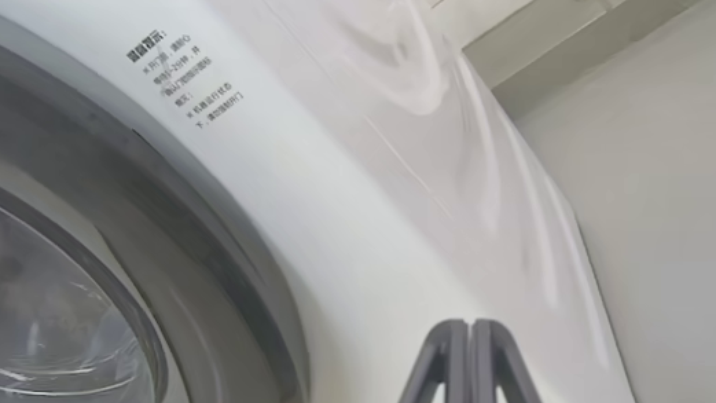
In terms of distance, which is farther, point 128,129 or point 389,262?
point 389,262

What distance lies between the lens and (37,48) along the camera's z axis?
30.6 cm

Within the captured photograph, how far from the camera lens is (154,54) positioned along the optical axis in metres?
0.31

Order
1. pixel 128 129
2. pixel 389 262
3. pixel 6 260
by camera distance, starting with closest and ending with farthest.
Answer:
pixel 128 129 < pixel 389 262 < pixel 6 260

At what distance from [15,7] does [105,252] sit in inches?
4.55

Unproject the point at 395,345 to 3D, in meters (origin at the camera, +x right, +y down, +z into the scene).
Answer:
(0.021, 0.087, 0.397)

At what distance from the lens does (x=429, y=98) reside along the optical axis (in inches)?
19.69

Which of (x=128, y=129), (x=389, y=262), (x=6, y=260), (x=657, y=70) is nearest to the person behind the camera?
(x=128, y=129)

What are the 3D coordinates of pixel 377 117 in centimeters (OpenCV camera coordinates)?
(1.0, -4.6, 38.4)

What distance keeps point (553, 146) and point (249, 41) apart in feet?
2.44

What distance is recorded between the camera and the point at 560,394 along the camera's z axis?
0.41 metres

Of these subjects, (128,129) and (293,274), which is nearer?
(128,129)

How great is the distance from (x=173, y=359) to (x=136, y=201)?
110 mm

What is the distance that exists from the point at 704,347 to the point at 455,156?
0.30 meters

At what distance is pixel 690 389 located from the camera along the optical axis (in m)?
0.54

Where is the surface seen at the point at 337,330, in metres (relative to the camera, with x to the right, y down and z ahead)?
(-0.013, 0.077, 0.394)

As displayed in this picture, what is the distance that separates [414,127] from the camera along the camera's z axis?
1.415 feet

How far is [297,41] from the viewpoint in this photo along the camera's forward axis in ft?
1.14

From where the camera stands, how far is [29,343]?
481mm

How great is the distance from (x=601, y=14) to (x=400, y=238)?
77.8cm

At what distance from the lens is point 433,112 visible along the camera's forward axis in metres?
0.49

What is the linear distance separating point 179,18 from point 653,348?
51.4 cm

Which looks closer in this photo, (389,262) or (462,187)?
(389,262)
